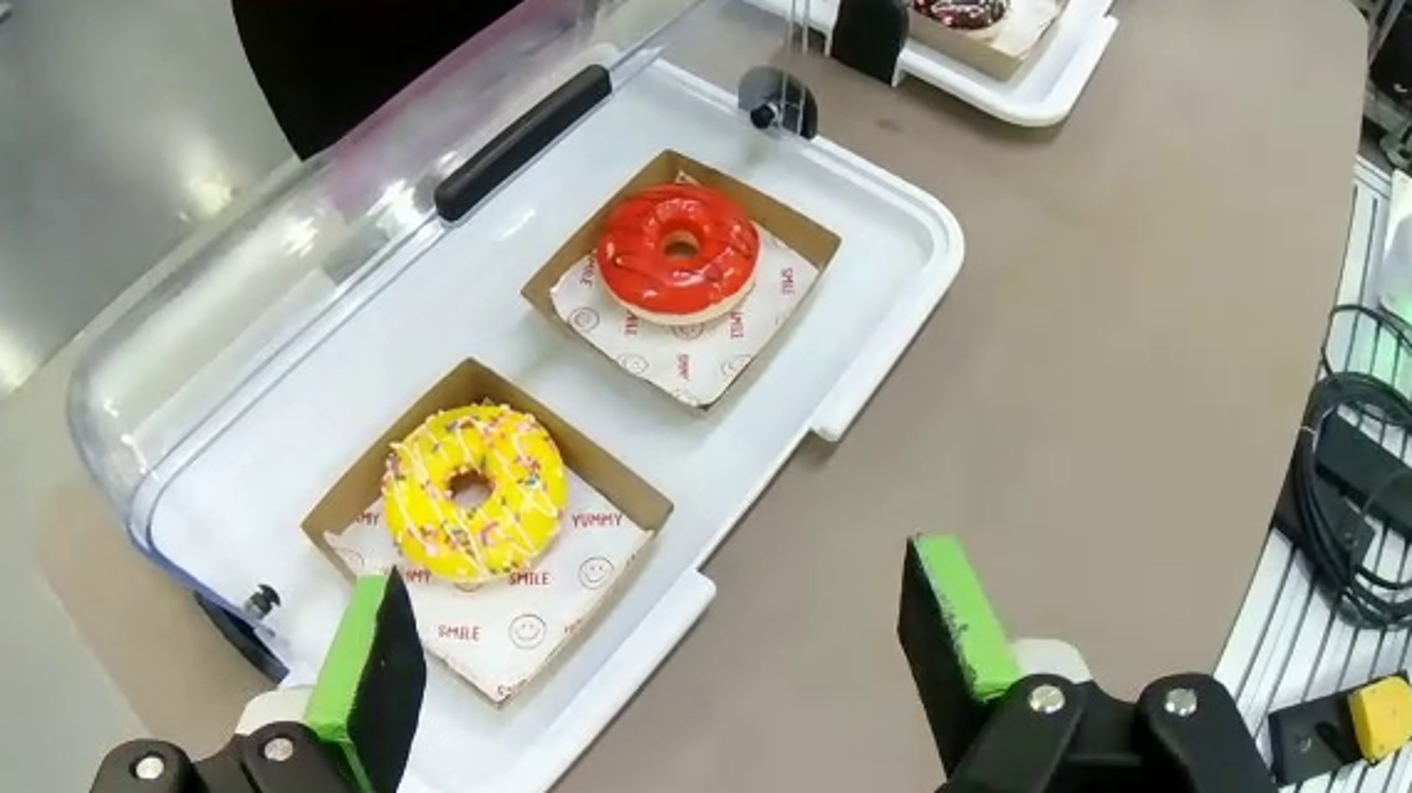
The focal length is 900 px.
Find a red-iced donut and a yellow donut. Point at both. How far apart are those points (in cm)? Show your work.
Red-iced donut: at (679, 249), depth ≈ 53.3 cm
Yellow donut: at (461, 541), depth ≈ 41.6 cm
Offset across the image ≈ 18.3 cm
Depth offset = 53.3 - 41.6 = 11.7 cm
Distance = sqrt(offset across the image^2 + depth offset^2) = sqrt(18.3^2 + 11.7^2) = 21.7 cm
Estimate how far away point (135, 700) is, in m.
0.41
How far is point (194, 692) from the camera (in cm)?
40.7
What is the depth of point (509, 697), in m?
0.38
